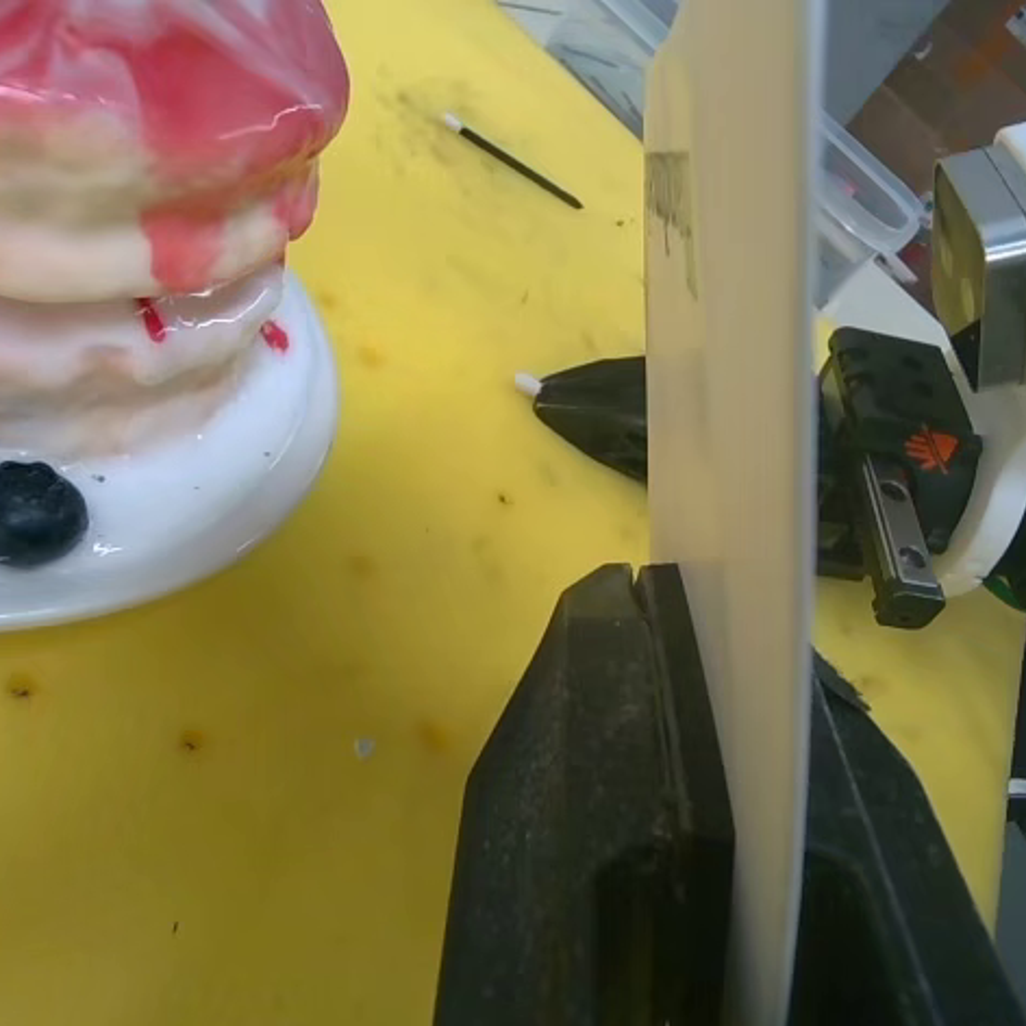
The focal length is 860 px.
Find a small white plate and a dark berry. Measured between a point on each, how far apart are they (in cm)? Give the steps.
Small white plate: at (177, 509), depth ≈ 12.3 cm
Dark berry: at (16, 511), depth ≈ 10.2 cm
Offset across the image ≈ 1.0 cm
Depth offset = 12.3 - 10.2 = 2.1 cm
Total distance = √(offset across the image² + depth offset²) = √(1.0² + 2.1²) = 2.3 cm
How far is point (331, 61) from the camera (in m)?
0.117
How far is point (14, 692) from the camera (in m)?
0.107
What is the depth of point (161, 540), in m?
0.119
